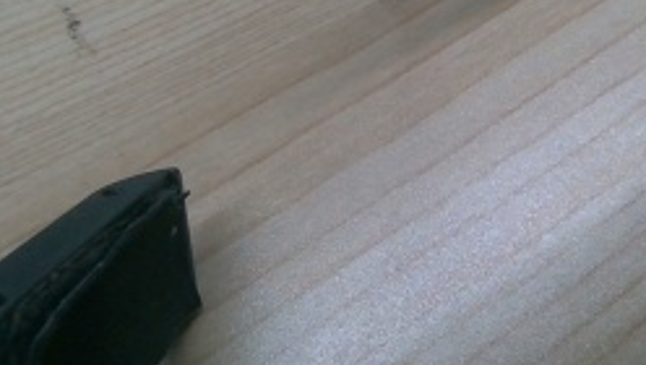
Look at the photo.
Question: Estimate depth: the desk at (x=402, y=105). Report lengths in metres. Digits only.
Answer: 0.112

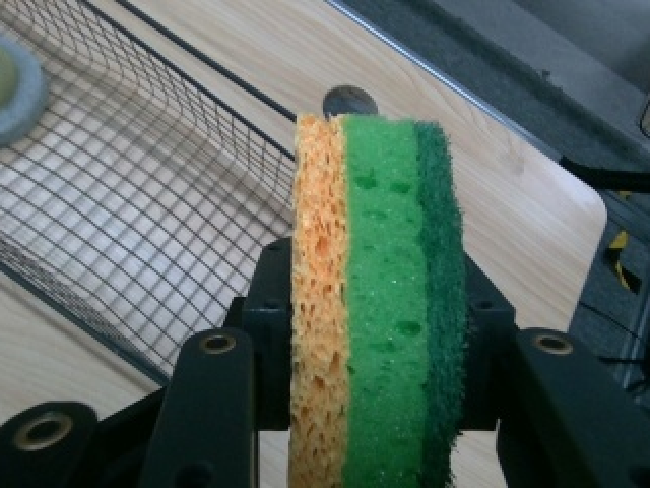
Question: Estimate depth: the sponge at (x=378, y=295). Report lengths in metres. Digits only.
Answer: 0.068

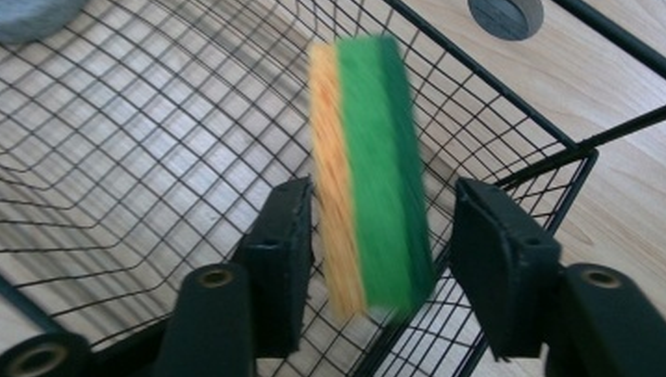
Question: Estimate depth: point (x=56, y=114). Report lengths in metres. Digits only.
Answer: 0.194

